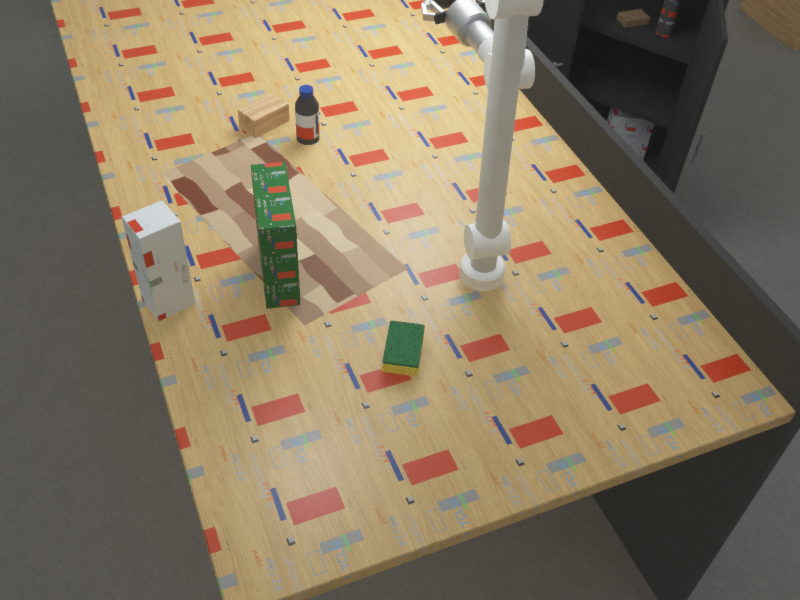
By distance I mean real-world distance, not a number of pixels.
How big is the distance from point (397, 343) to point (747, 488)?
0.73 m

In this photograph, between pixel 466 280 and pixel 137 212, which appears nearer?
pixel 137 212

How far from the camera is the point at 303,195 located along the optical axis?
180.5 cm

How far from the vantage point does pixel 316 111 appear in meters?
1.87

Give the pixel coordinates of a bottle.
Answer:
[307,116]

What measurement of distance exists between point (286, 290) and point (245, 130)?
53.3 cm

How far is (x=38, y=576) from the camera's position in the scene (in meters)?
2.07

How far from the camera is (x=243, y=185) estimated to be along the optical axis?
5.965 feet

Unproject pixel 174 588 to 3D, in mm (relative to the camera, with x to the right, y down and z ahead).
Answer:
(-528, 675, 2070)

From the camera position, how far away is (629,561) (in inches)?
85.39

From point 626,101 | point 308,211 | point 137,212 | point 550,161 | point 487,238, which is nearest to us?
point 137,212

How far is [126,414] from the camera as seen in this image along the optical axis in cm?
239.5

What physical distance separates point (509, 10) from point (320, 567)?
33.31 inches

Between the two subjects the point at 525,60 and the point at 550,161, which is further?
the point at 550,161

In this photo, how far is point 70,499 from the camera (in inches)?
87.18

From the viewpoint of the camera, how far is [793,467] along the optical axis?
2.38 metres

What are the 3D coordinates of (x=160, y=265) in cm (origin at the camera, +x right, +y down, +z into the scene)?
(-40.0, -5.8, 147.6)

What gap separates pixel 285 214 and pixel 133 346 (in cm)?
125.9
